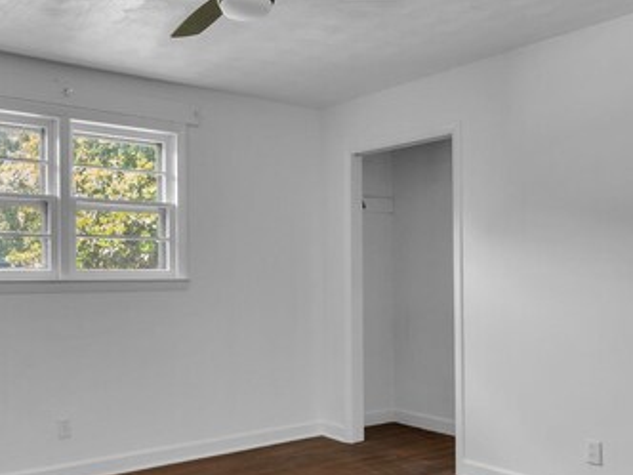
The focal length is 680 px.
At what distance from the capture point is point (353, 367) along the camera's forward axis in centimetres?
516

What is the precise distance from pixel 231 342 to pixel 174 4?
2.46m

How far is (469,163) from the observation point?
433cm

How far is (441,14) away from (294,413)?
3.11m

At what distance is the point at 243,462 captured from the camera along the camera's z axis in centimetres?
453

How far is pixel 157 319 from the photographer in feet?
14.9

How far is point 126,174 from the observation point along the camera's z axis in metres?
4.51

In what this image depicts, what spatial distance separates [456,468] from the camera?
425 cm

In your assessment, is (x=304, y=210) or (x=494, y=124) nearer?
(x=494, y=124)

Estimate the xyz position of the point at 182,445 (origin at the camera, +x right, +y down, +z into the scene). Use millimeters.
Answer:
(-934, 1443, 4557)

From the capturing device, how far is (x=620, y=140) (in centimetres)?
360

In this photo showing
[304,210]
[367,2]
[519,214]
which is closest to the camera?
[367,2]

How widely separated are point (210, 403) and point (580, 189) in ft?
9.15

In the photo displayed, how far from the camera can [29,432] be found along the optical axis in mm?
3944

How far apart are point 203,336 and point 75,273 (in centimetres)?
103

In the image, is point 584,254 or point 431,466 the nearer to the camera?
point 584,254

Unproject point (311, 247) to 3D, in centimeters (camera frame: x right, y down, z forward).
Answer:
(-4, 8, 543)

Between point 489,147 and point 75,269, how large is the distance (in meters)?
2.68

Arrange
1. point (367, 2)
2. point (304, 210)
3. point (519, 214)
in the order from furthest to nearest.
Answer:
point (304, 210), point (519, 214), point (367, 2)

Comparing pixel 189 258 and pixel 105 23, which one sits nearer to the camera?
pixel 105 23

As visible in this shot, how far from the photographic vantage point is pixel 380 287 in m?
5.91

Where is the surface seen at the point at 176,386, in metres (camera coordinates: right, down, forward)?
(-0.97, 1.03, 4.58)

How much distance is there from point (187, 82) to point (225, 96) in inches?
14.7
